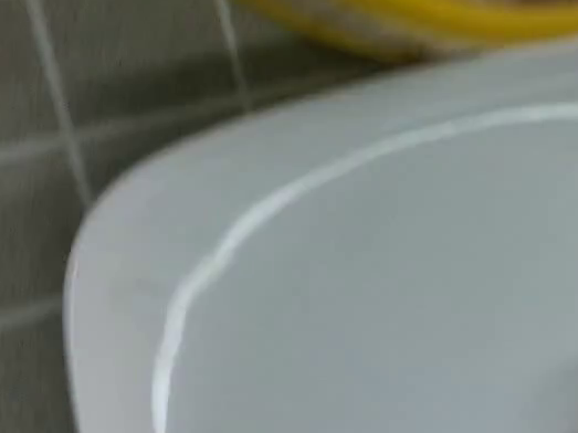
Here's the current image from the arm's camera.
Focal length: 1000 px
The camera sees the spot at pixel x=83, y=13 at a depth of twenty-seven centimetres.
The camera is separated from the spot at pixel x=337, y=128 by twenty-eight centimetres.
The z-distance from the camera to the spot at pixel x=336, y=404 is twenty-nine centimetres.
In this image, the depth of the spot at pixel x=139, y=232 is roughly twenty-seven centimetres.
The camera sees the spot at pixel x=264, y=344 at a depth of twenty-eight centimetres.
